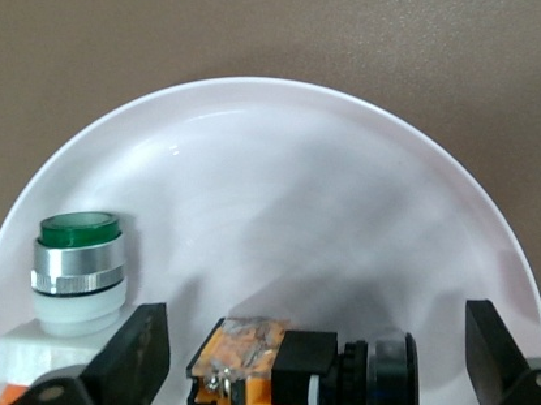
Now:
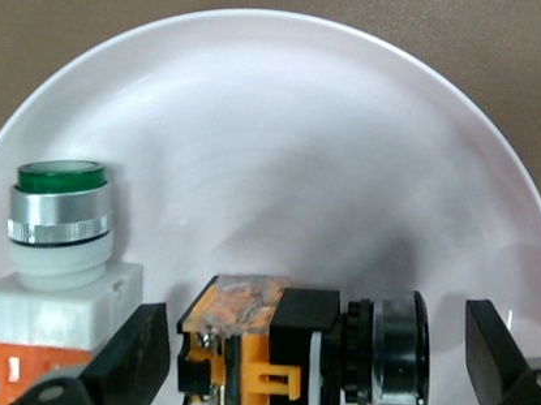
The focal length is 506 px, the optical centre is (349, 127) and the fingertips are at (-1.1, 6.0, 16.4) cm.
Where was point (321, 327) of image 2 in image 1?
[319, 371]
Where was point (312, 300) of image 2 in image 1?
[311, 342]
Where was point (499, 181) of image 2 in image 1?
[480, 223]
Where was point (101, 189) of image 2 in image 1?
[115, 241]
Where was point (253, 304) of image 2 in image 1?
[256, 347]
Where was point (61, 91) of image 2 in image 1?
[79, 151]
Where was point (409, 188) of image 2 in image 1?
[398, 232]
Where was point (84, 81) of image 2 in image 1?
[99, 141]
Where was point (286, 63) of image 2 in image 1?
[283, 122]
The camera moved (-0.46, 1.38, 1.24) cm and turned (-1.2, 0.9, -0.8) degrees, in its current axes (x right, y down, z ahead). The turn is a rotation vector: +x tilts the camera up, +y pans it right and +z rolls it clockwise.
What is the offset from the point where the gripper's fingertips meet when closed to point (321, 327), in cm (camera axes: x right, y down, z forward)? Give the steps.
Match in image 1: (319, 371)
Lens distortion: small
Without the rotation = (319, 371) rotated by (1.2, -0.9, 0.8) degrees = (308, 358)
Shift in y = 358 - 327 = 31 px
Pixels from centre = 358 - 127 = 231 px
Depth = (focal length × move down - pixels from centre × move ahead) / shift = (506 × 1.38 - 231 × 1.24) / 31 = (698.28 - 286.44) / 31 = 411.84 / 31 = 13.3 cm
Right of the camera = (x - centre x) × depth / focal length = (321 - 349) × 13.3 / 506 = -0.7 cm
Down from the camera = (y - centre y) × depth / focal length = (327 - 127) × 13.3 / 506 = 5.3 cm
Offset = (right, down, depth) - fingertips = (-0.7, 5.3, 13.3) - (-1.1, 6.0, 16.4) = (0.4, -0.7, -3.1) cm
Between the fingers? maybe
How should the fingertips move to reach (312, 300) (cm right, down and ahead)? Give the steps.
Match in image 1: (311, 342)
Lens distortion: small
Without the rotation = (311, 342) rotated by (1.2, -0.9, 0.8) degrees = (300, 329)
Shift in y = 329 - 300 = 29 px
Pixels from centre = 329 - 127 = 202 px
Depth = (focal length × move down - pixels from centre × move ahead) / shift = (506 × 1.38 - 202 × 1.24) / 29 = (698.28 - 250.48) / 29 = 447.8 / 29 = 15.4 cm
Right of the camera = (x - centre x) × depth / focal length = (312 - 349) × 15.4 / 506 = -1.1 cm
Down from the camera = (y - centre y) × depth / focal length = (300 - 127) × 15.4 / 506 = 5.3 cm
Offset = (right, down, depth) - fingertips = (-1.1, 5.3, 15.4) - (-1.1, 6.0, 16.4) = (0.0, -0.7, -1.0) cm
Between the fingers? yes
